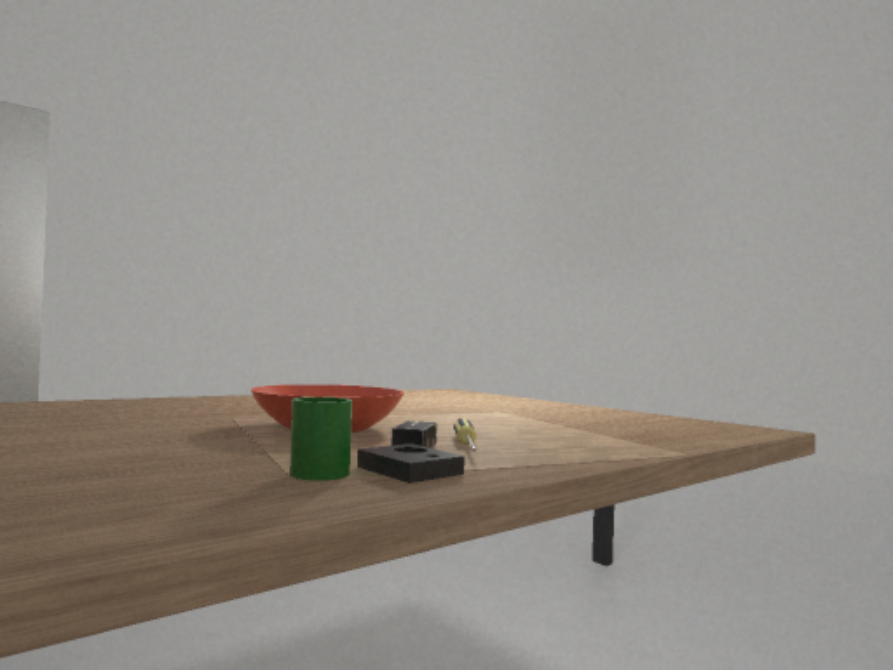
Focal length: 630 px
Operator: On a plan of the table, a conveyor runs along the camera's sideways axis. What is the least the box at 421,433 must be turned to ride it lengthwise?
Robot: approx. 80 deg
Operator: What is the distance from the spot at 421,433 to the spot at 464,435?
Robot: approx. 7.2 centimetres
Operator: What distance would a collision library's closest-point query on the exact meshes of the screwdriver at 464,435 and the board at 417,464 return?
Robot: approx. 4.3 centimetres
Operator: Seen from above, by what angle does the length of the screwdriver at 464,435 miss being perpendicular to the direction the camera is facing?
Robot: approx. 87 deg
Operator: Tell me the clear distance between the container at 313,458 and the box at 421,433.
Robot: approx. 8.9 centimetres
